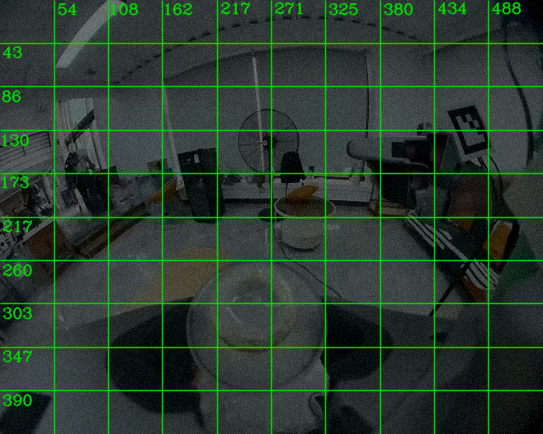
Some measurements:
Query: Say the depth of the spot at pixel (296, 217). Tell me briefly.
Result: Somewhere near 5 ft.
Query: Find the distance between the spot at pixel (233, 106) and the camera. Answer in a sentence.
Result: Its depth is about 7 ft.
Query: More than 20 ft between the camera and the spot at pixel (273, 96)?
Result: no
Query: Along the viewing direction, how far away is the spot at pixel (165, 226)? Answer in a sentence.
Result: The camera is 7 ft from the spot at pixel (165, 226).
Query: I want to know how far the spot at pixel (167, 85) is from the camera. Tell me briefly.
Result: 7 ft, roughly.
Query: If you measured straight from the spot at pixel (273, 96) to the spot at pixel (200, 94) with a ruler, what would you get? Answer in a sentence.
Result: It comes to 4 ft.
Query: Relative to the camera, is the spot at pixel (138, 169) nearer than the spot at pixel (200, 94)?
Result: no
